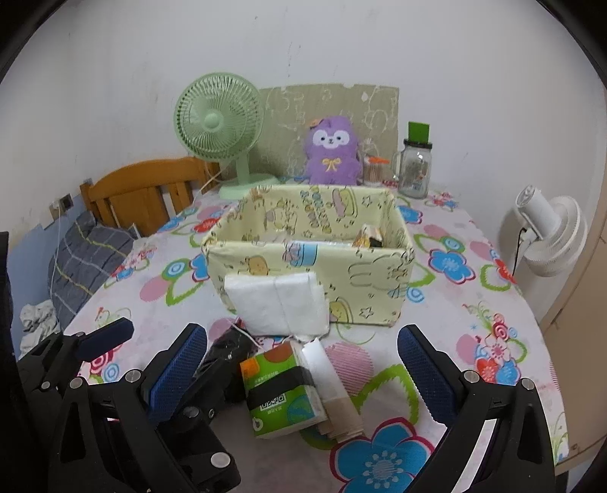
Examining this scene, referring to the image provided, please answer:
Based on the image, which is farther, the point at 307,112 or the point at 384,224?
the point at 307,112

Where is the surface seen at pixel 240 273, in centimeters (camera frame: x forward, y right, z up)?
(21.7, -5.8, -1.3)

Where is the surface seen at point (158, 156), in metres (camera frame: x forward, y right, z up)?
(0.709, -0.551, 0.400)

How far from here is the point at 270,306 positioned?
7.95 inches

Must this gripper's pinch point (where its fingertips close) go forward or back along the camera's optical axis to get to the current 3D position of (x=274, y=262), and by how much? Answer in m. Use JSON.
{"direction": "forward", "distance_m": 0.071}

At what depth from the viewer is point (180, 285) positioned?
0.31 m

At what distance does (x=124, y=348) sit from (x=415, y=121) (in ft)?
2.62

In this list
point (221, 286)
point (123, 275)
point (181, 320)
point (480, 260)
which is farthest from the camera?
point (123, 275)

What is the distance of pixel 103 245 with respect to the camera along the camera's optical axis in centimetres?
73.2

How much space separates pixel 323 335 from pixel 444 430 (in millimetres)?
159

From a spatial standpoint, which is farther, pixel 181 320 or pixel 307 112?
pixel 307 112

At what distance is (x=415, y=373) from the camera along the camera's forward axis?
87 mm

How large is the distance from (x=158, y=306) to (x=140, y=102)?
0.84 meters

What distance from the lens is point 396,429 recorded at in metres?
0.14

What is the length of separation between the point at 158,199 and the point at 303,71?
0.72m

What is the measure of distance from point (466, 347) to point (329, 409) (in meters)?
0.16

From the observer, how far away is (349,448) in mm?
139

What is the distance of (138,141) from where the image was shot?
0.68 metres

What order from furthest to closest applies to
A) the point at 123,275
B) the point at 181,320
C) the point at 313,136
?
1. the point at 313,136
2. the point at 123,275
3. the point at 181,320

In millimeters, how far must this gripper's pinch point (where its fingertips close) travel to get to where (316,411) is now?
72

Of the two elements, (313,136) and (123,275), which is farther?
(313,136)

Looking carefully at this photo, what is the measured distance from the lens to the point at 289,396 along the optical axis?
0.15 m

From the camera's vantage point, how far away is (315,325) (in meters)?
0.20

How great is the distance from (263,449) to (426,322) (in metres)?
0.21

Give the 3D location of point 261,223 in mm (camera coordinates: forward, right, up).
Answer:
(339, -59, 53)

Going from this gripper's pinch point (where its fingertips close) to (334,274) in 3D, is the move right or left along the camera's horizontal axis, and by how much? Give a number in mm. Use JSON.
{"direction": "right", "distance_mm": 27}

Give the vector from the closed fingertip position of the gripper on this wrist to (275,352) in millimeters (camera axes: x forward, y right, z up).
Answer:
(57, -23, -41)
